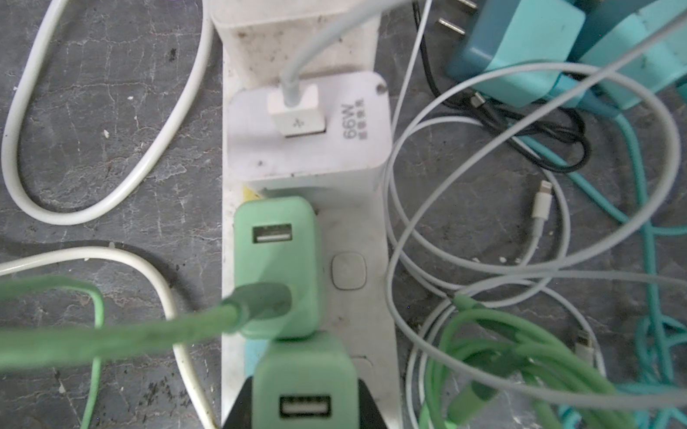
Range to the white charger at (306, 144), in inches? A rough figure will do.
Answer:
Approximately 3 in.
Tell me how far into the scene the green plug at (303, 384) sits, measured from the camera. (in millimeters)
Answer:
Approximately 68 mm.
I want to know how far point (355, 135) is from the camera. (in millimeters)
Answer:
Approximately 88 mm.
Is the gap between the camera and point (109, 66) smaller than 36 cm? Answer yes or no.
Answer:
Yes.
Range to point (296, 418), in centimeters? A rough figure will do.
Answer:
Approximately 7 cm.
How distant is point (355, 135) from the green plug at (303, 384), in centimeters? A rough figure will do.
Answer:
Approximately 6 cm.
